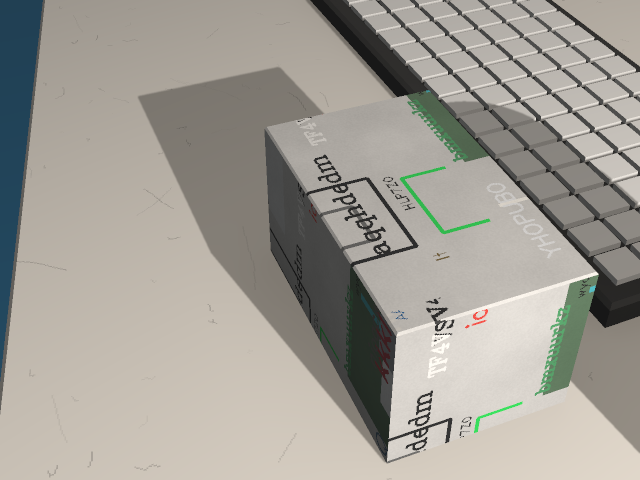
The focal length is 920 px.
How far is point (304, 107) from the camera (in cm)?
50.1
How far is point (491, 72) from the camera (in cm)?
49.7
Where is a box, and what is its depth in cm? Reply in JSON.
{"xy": [423, 271], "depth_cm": 30.3}
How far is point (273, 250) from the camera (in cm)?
40.6
